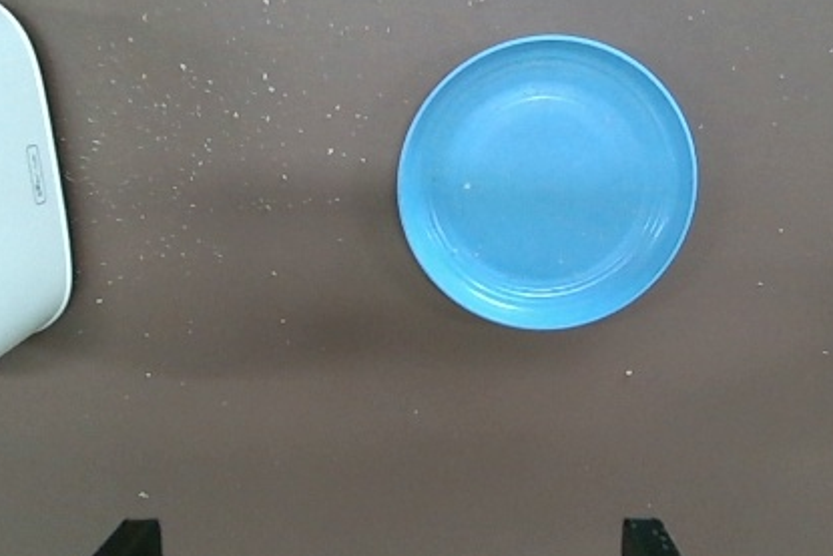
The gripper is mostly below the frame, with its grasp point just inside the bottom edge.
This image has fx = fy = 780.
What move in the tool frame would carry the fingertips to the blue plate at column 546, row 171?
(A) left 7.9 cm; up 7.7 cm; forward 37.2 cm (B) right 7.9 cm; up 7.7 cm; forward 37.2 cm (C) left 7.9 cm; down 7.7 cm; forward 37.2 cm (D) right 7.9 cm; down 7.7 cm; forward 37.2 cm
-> B
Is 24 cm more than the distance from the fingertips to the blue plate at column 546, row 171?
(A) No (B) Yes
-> A
